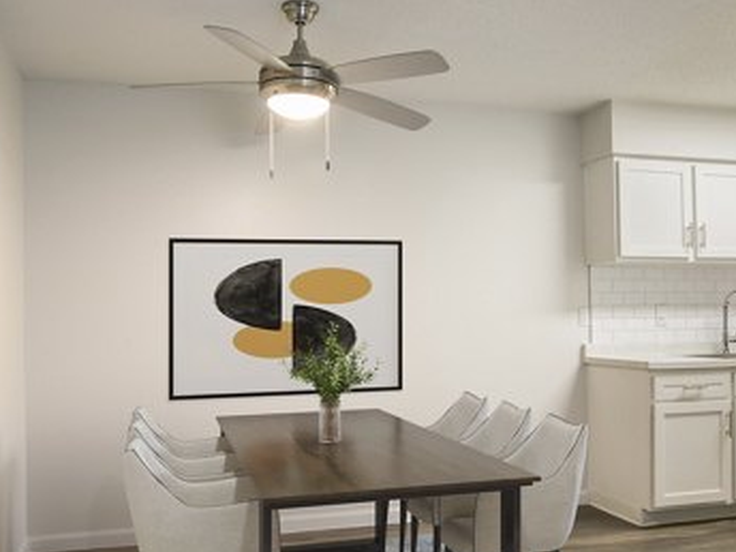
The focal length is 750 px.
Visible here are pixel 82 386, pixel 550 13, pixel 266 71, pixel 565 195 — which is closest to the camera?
pixel 266 71

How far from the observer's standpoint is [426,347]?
463 centimetres

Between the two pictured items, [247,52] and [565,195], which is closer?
[247,52]

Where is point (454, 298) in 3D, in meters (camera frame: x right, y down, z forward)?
(0.55, 0.15, 4.72)

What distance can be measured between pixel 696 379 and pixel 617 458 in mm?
689

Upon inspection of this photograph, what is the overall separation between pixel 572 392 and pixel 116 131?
129 inches

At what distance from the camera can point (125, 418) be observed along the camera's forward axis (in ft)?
13.7

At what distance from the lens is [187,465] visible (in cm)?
296

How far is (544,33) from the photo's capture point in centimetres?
357

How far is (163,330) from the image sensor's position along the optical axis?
166 inches

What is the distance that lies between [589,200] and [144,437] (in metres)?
3.32

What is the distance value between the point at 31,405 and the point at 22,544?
731 millimetres

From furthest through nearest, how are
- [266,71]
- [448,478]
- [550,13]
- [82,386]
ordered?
[82,386] > [550,13] > [266,71] > [448,478]

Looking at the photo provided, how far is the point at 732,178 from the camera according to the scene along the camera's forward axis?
4923 mm

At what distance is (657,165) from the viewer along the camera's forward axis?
4.77 m

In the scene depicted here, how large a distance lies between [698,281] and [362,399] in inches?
101

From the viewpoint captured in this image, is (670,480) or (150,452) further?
(670,480)

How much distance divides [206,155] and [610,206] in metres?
2.50

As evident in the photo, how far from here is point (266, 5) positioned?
3211mm

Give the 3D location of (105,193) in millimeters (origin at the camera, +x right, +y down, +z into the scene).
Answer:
(-1464, -454, 4193)

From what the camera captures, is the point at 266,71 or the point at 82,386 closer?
the point at 266,71

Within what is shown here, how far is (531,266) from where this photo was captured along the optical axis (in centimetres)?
489

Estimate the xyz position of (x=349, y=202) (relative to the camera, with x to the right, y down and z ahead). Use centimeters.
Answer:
(-11, -44, 454)
